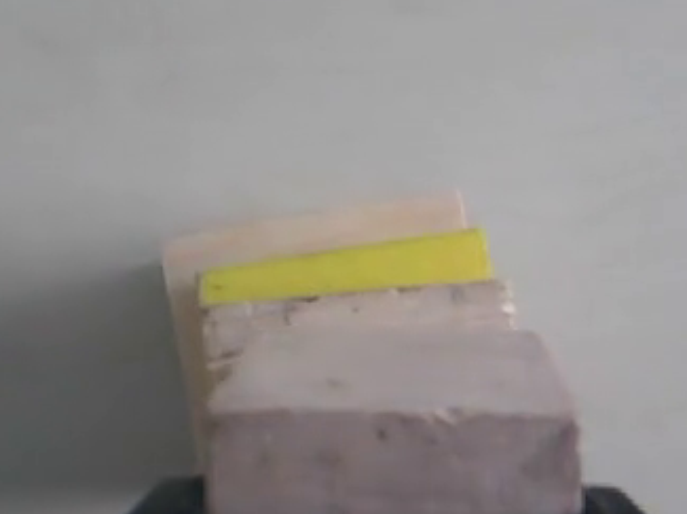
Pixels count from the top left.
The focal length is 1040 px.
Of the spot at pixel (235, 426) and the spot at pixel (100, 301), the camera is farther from the spot at pixel (100, 301).
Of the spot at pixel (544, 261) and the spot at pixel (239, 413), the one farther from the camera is the spot at pixel (544, 261).
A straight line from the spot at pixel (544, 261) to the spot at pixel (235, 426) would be 10 inches long.
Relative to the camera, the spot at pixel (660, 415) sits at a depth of 14 inches.
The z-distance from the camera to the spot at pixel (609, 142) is 14 inches.
